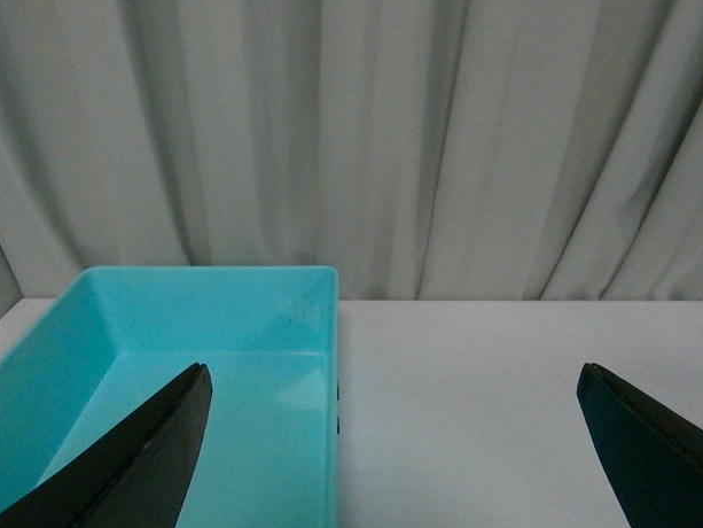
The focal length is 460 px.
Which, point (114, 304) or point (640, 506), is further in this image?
point (114, 304)

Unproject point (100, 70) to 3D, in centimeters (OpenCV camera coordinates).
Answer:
(-22.5, -17.3, 40.7)

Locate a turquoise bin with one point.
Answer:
(209, 315)

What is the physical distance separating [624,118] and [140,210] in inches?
19.83

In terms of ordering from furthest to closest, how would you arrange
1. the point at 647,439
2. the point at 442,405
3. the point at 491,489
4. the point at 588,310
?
the point at 588,310, the point at 442,405, the point at 491,489, the point at 647,439

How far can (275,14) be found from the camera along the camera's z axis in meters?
0.400

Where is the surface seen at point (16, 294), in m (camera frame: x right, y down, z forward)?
(-0.407, 0.037, 0.545)

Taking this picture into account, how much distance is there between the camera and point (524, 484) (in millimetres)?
361

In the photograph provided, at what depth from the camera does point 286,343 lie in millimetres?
475

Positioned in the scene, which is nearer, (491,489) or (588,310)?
(491,489)

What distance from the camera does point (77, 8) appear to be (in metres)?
0.382

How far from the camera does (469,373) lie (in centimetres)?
46.9

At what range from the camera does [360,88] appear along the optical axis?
0.427 m

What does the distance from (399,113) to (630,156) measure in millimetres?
241

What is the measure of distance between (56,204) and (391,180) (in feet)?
1.193

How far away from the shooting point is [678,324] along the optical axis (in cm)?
54.7

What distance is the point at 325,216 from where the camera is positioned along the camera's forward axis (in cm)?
50.5

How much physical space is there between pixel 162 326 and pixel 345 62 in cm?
31.1
